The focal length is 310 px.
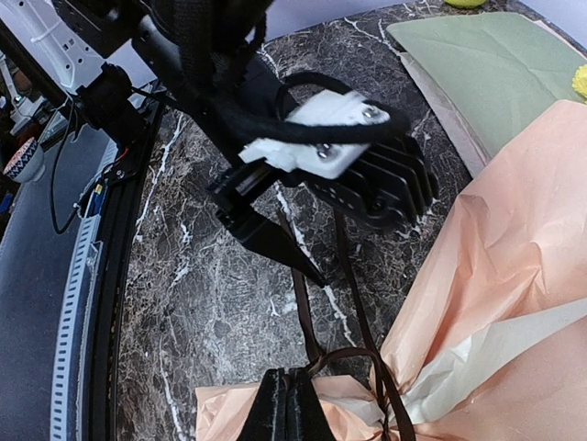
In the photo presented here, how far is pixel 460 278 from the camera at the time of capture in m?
0.169

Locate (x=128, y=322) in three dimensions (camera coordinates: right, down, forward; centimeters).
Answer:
(-16.7, 10.8, 29.5)

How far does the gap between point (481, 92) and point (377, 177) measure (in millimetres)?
286

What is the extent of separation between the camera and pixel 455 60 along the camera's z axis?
1.036 feet

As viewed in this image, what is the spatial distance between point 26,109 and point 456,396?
1.501 metres

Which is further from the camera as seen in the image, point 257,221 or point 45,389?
point 45,389

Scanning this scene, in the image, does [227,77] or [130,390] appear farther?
[130,390]

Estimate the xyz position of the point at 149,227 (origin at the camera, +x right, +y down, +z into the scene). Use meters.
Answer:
(-0.166, 0.008, 0.359)

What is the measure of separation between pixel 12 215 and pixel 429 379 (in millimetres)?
864

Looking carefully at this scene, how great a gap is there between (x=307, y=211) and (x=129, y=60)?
556mm

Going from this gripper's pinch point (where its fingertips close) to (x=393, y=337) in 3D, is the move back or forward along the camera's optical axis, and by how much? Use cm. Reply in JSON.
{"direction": "forward", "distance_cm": 7.3}

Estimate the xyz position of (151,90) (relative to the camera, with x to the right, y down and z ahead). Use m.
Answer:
(-0.278, -0.272, 0.577)

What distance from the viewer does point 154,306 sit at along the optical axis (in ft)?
0.970

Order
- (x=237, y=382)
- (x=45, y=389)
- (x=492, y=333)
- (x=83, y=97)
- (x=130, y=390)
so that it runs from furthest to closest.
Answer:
(x=83, y=97) → (x=45, y=389) → (x=130, y=390) → (x=237, y=382) → (x=492, y=333)

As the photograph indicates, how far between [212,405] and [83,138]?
0.656 m

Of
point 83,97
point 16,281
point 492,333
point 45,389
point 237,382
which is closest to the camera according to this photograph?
point 492,333

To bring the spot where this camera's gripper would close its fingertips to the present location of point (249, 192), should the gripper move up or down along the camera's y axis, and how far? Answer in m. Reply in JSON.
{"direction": "up", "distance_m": 0.067}

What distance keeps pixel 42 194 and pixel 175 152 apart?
0.391m

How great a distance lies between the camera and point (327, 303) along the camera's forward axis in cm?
24.2

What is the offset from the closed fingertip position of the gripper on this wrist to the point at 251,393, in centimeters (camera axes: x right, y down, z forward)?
(-1.7, 3.5, 4.8)

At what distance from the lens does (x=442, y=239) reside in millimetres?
185

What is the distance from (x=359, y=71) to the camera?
1.251ft

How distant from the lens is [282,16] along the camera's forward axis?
50.6 cm

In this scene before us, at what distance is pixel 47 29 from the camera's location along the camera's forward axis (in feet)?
0.820

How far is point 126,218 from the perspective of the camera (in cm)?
38.5

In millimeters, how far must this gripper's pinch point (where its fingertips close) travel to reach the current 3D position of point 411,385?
97

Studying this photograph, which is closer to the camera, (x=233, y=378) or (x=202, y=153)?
(x=233, y=378)
